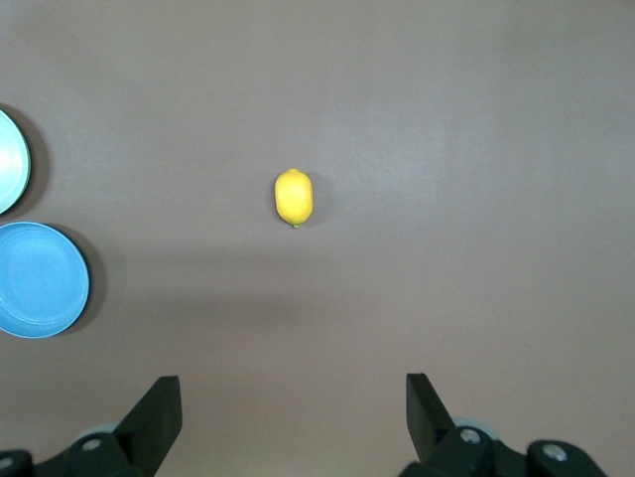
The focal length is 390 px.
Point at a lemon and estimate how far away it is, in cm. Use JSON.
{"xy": [294, 189], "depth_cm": 57.7}
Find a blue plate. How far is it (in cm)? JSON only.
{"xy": [45, 282], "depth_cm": 65.7}
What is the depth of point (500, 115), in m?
0.609
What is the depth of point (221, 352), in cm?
66.7
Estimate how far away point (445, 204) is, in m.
0.628
